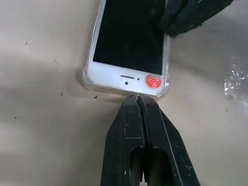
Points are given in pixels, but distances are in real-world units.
The vector from point x=96, y=21 to point x=200, y=6 has a length of 6.8 centimetres.
The depth of point x=13, y=71 is 9.5 centimetres.
Point x=200, y=6 appears at a camera distance of 9.1 centimetres.
From the viewpoint of this photo, point x=227, y=75 is 13.2 centimetres away.
The photo places point x=96, y=21 at a depth of 10.8 centimetres.
From where the picture was taken, point x=191, y=18 is about 9.7 centimetres away.
Point x=100, y=79 is at a depth of 9.9 centimetres.
From the lens, point x=176, y=13 is about 9.8 centimetres away.
